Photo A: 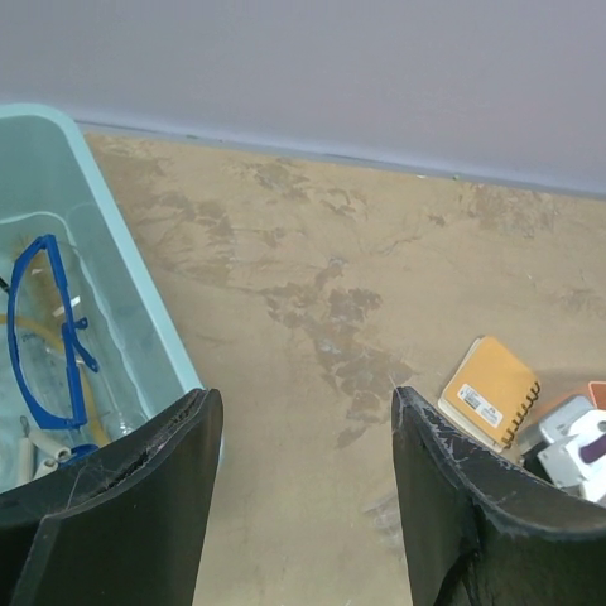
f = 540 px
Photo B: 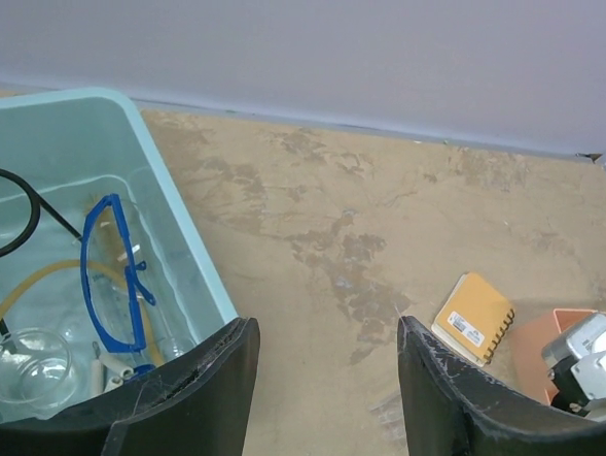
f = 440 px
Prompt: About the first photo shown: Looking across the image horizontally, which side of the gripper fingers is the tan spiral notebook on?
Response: Right

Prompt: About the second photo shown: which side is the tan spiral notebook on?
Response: Right

